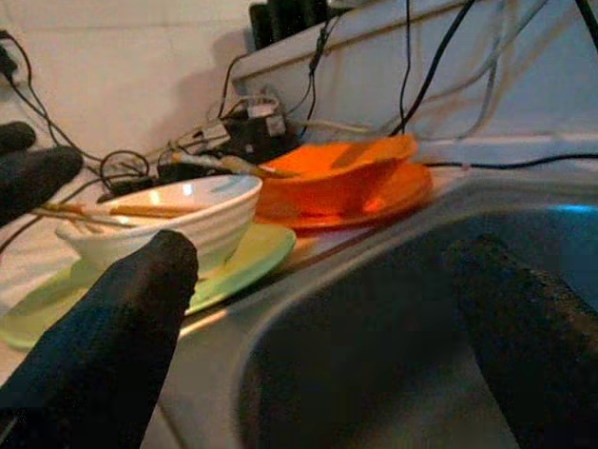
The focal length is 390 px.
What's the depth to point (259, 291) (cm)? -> ~27.6 centimetres.
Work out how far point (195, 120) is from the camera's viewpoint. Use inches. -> ~34.2 inches.
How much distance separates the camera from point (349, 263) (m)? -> ~0.308 metres.
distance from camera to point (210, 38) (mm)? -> ~857 millimetres.
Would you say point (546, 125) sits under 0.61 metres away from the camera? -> Yes.
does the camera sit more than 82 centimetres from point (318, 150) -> No.
